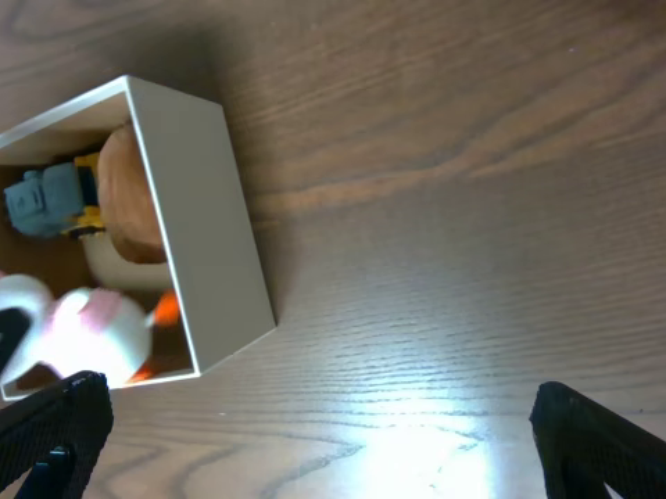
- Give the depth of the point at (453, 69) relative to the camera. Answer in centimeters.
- 29.9 centimeters
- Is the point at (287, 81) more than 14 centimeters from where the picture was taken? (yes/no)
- Yes
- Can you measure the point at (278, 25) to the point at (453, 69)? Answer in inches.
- 5.3 inches
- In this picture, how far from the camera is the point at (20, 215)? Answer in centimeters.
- 34.7 centimeters
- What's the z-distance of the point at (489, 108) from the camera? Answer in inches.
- 11.6 inches
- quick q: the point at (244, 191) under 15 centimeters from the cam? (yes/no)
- No
